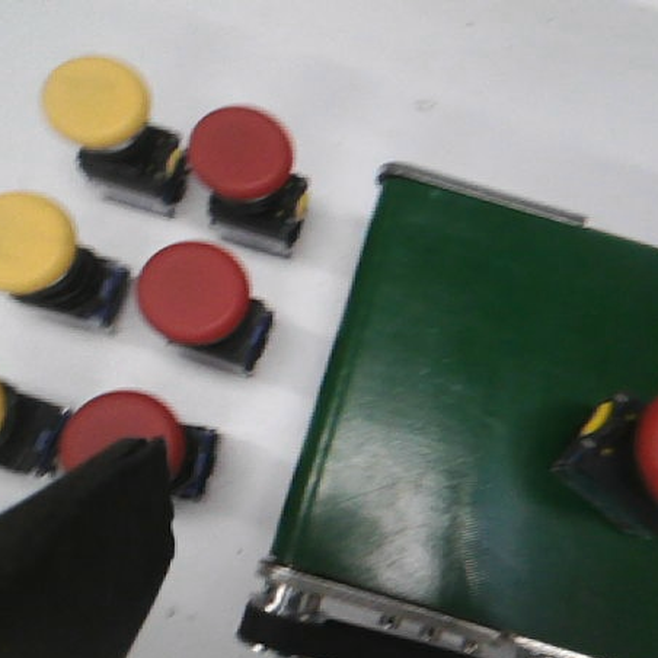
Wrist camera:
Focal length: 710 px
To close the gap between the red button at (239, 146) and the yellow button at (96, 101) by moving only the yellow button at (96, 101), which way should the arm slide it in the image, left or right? right
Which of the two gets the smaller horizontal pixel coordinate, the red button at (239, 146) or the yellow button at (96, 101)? the yellow button
